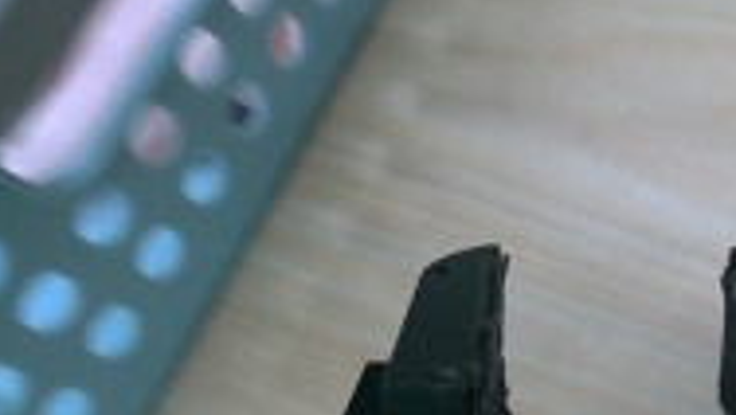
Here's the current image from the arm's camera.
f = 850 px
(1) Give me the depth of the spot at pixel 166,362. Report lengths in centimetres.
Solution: 16.6 centimeters
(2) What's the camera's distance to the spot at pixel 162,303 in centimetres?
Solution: 16.0 centimeters
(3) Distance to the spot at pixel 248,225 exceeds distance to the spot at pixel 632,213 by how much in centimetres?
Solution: 2.4 centimeters
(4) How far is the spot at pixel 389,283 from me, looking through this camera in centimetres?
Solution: 16.3 centimeters
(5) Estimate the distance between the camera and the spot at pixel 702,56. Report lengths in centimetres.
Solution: 15.9 centimeters
